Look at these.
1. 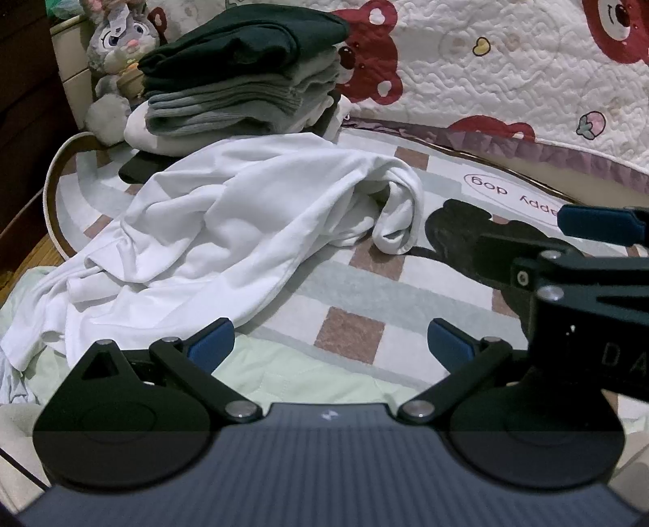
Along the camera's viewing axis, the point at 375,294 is 14.2 inches out.
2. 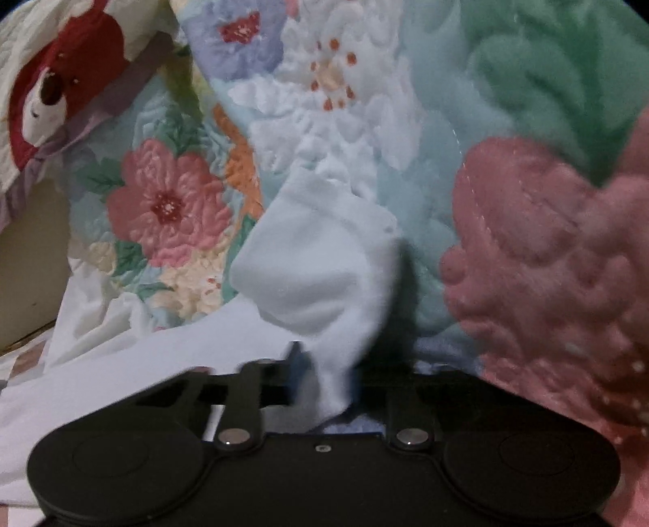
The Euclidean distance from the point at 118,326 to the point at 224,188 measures 8.1 inches.
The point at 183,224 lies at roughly 13.1 inches from the camera.
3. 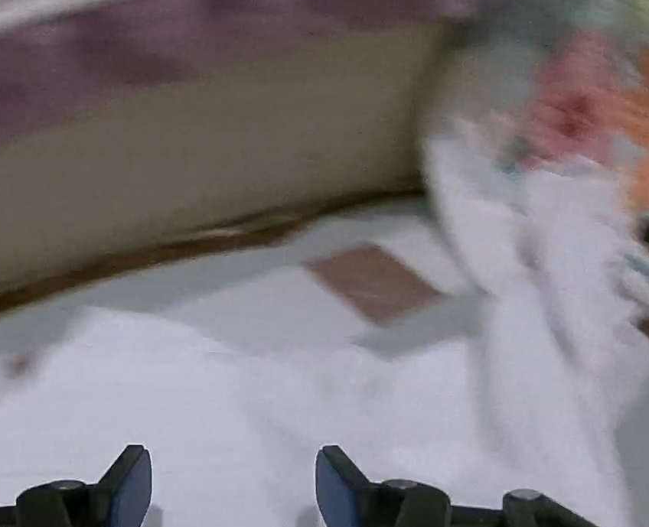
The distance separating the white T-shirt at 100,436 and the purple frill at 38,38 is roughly 6.4 inches.
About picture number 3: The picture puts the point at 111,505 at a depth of 3.8 inches.
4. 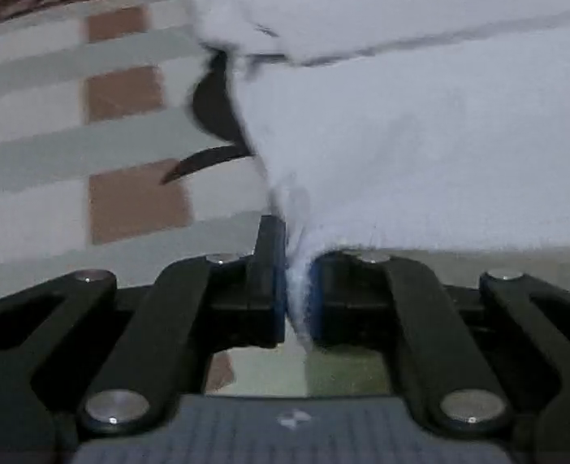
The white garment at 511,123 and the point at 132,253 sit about 12.2 inches from each other.
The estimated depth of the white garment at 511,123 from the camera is 18.3 inches.
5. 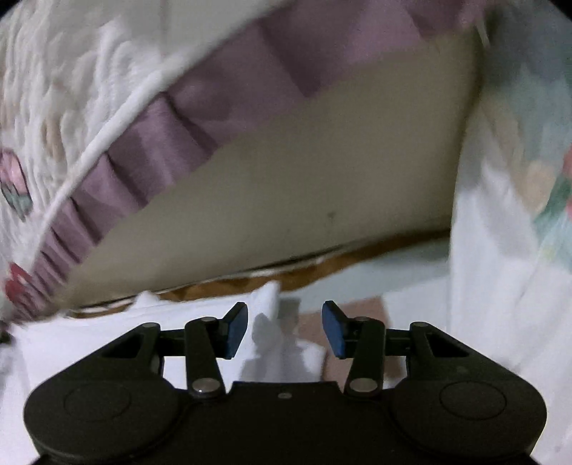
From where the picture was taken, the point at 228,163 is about 7.2 inches away.
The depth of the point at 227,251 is 10.2 inches.
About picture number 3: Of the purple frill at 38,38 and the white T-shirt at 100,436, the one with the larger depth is the white T-shirt.
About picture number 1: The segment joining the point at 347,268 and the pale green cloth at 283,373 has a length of 6.0 inches.
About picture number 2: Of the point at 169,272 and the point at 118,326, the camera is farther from the point at 169,272.
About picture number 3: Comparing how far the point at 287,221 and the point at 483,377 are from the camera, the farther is the point at 287,221.
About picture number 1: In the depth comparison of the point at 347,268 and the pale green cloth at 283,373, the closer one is the pale green cloth at 283,373.
